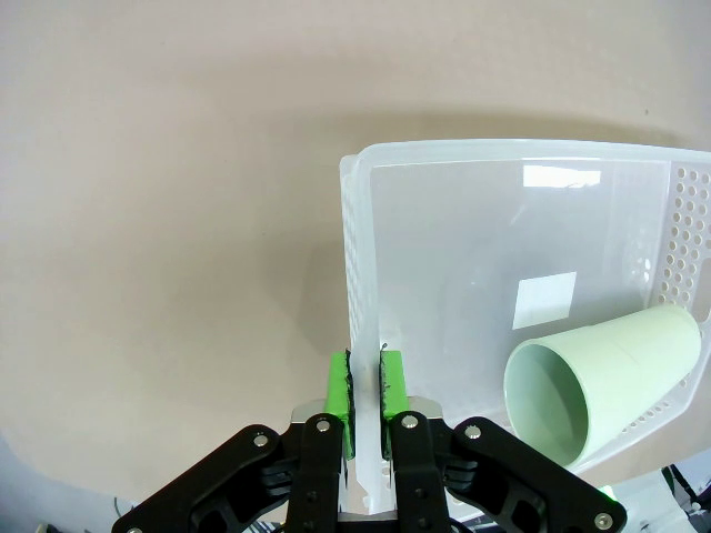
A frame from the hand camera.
- Guess how far the mint cup at (622,366) is from the lens. Reply in plain English.
- 20.0 cm or so.
- Under 10 cm from the camera, the basket at (467,255)? (Y/N)
- N
- Checking: how far is the spot at (56,89) from my camera right now? Reply in plain English.
- About 21.0 cm from the camera.
- How much distance separates the camera from the spot at (151,148)? Reply in plain English.
- Maybe 23.2 cm.
- I'd like the distance from the camera to the spot at (591,302). Reply in plain English.
- I'd estimate 26.1 cm.
- Which has the larger distance to the camera, the spot at (56,463) or the spot at (71,258)? Reply in plain English.
- The spot at (56,463) is deeper.
